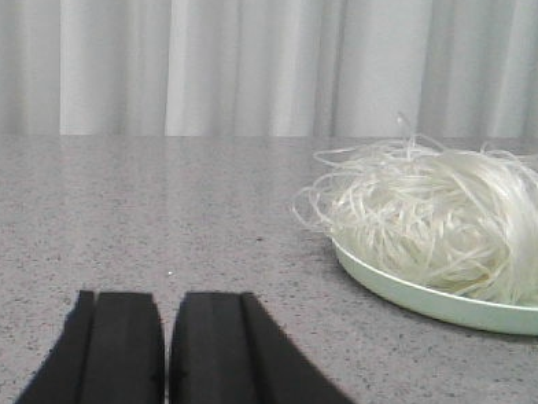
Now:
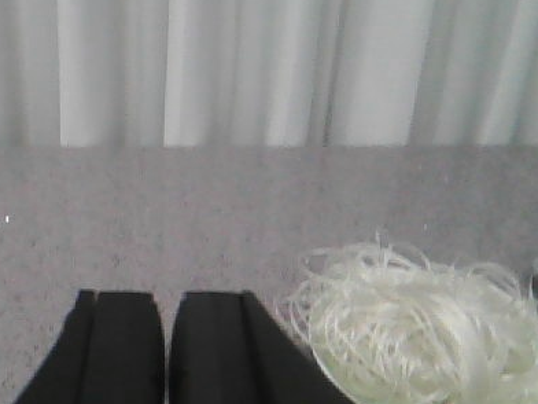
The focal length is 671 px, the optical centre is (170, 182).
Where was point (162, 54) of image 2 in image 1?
[165, 40]
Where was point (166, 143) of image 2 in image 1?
[168, 132]
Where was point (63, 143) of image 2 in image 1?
[62, 132]
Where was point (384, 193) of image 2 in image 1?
hidden
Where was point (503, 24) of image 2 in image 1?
[503, 12]
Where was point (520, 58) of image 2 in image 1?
[524, 47]
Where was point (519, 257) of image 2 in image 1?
out of view
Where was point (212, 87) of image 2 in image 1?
[215, 76]
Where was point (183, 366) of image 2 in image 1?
on the gripper
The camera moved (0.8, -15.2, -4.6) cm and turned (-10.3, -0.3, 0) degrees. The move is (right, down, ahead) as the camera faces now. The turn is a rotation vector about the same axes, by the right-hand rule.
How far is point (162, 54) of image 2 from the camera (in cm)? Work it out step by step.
Match in image 1: (165, 40)
Lens distortion: small
Corrected for the turn = (165, 40) rotated by (10.3, 0.3, 0) degrees = (168, -92)
Parallax in y = -92 - 54 = -146 px
Pixels from centre = -92 - 182 = -274 px
Depth = (focal length * move down - pixels from centre * move ahead) / parallax = (671 * (-15.2) - (-274) * (-4.6)) / (-146) = (-10199.2 - 1260.4) / (-146) = -11459.6 / (-146) = 78.5 cm
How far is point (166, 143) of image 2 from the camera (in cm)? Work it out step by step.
Match in image 1: (168, 132)
Lens distortion: small
Corrected for the turn = (168, 132) rotated by (10.3, 0.3, 0) degrees = (172, 8)
Parallax in y = 8 - 143 = -135 px
Pixels from centre = 8 - 182 = -174 px
Depth = (focal length * move down - pixels from centre * move ahead) / parallax = (671 * (-15.2) - (-174) * (-4.6)) / (-135) = (-10199.2 - 800.4) / (-135) = -10999.6 / (-135) = 81.5 cm
